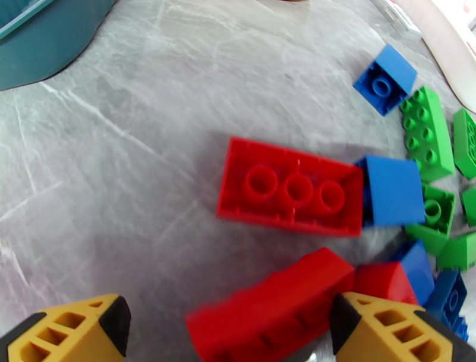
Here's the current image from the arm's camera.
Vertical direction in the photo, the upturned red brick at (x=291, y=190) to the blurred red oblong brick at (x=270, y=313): down.
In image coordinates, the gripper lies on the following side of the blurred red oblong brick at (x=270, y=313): left.
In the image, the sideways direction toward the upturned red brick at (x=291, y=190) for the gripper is right.
